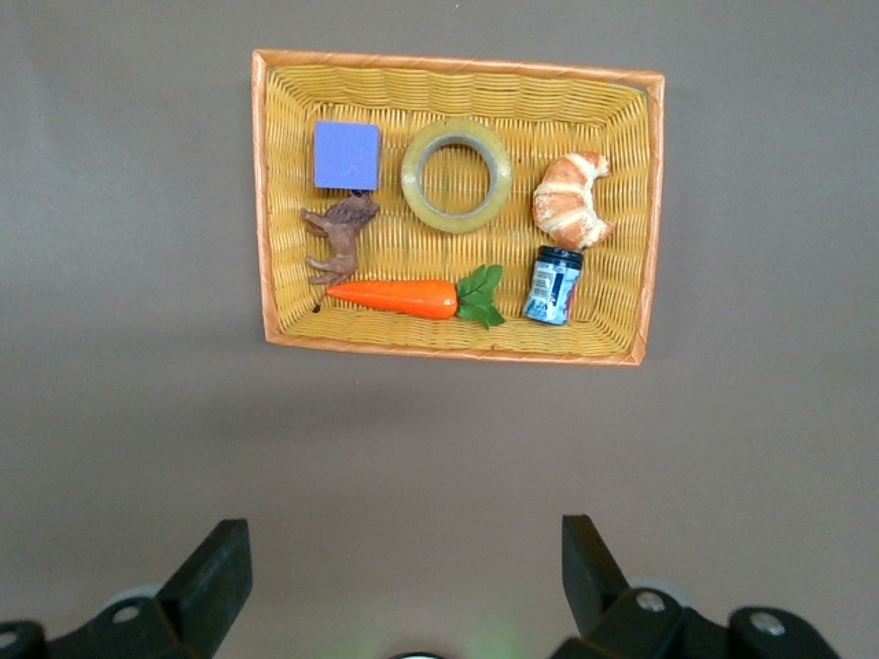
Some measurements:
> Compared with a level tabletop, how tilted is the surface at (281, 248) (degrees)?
67
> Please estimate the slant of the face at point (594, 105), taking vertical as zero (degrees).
26
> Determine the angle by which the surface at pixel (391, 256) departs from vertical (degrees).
89
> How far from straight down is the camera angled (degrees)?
10
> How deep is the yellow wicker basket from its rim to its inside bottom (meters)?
0.067
